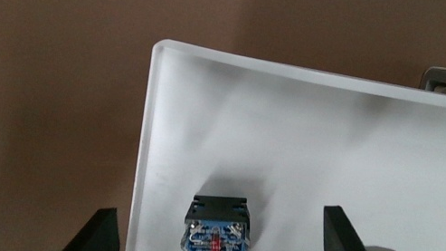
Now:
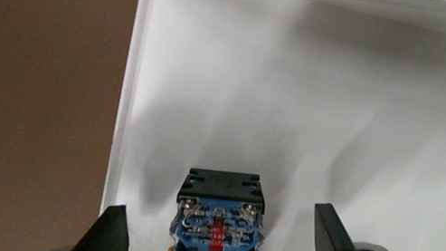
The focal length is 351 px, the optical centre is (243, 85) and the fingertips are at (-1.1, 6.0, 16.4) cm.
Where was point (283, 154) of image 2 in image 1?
[264, 183]
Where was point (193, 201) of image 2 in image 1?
[196, 223]
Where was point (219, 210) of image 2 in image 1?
[215, 228]
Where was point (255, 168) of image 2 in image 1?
[243, 193]
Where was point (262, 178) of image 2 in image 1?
[248, 200]
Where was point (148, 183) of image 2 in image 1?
[163, 210]
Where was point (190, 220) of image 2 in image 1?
[195, 236]
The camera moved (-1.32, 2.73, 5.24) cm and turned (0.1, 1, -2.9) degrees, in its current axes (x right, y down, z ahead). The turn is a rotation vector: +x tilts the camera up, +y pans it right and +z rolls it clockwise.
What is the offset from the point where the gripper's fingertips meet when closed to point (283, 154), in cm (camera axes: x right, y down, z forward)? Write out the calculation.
Same point in image 1: (264, 183)
Lens distortion: small
Corrected for the turn = (264, 183) rotated by (-0.1, -1, 2.9) degrees = (253, 184)
Disparity in x = 253 − 283 = -30 px
Pixels from centre = 253 − 243 = 10 px
Depth = (focal length × move right − pixels from centre × move ahead) ÷ disparity = (351 × (-1.32) − 10 × 5.24) ÷ (-30) = (-463.32 − 52.4) ÷ (-30) = -515.72 ÷ (-30) = 17.2 cm
Right of the camera = (x − centre x) × depth ÷ focal length = (283 − 243) × 17.2 ÷ 351 = 2.0 cm
Down from the camera = (y − centre y) × depth ÷ focal length = (154 − 85) × 17.2 ÷ 351 = 3.4 cm
Offset = (right, down, depth) − fingertips = (2.0, 3.4, 17.2) − (-1.1, 6.0, 16.4) = (3.1, -2.6, 0.8) cm
If I closed now, would that point be between the fingertips? no
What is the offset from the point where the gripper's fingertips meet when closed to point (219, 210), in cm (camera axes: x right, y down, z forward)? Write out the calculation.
Same point in image 1: (215, 228)
Lens distortion: small
Corrected for the turn = (215, 228) rotated by (-0.1, -1, 2.9) degrees = (202, 227)
Disparity in x = 202 − 219 = -17 px
Pixels from centre = 202 − 243 = -41 px
Depth = (focal length × move right − pixels from centre × move ahead) ÷ disparity = (351 × (-1.32) − (-41) × 5.24) ÷ (-17) = (-463.32 − (-214.84)) ÷ (-17) = -248.48 ÷ (-17) = 14.6 cm
Right of the camera = (x − centre x) × depth ÷ focal length = (219 − 243) × 14.6 ÷ 351 = -1.0 cm
Down from the camera = (y − centre y) × depth ÷ focal length = (210 − 85) × 14.6 ÷ 351 = 5.2 cm
Offset = (right, down, depth) − fingertips = (-1.0, 5.2, 14.6) − (-1.1, 6.0, 16.4) = (0.1, -0.8, -1.8) cm
If I closed now, would that point be between the fingertips? yes
